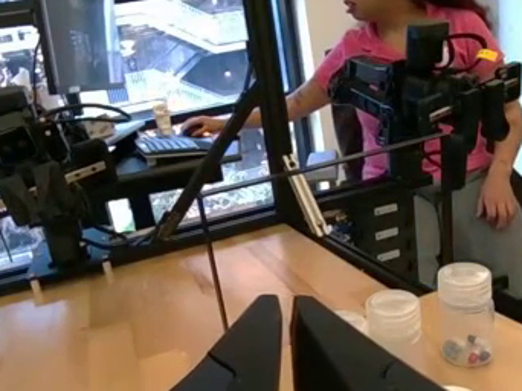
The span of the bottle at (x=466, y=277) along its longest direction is 0.070 metres.
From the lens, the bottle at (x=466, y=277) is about 0.314 metres away.
